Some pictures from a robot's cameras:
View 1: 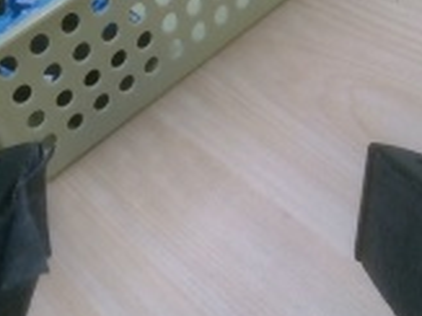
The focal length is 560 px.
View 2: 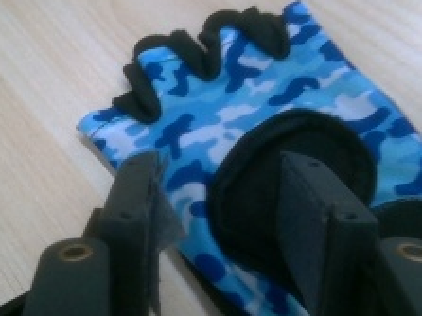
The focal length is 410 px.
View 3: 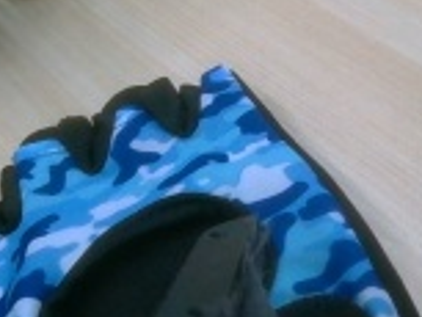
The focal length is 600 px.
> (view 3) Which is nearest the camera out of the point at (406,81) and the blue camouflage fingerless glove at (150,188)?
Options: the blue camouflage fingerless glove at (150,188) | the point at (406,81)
the blue camouflage fingerless glove at (150,188)
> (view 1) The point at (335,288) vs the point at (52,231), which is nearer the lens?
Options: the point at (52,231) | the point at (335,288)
the point at (335,288)
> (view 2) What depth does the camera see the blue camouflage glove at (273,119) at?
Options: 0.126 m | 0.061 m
0.126 m
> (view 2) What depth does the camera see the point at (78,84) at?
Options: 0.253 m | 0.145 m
0.145 m
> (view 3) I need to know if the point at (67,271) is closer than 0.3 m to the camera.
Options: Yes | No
Yes
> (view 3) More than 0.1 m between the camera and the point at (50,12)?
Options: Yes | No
Yes
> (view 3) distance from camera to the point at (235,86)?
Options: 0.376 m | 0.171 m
0.171 m
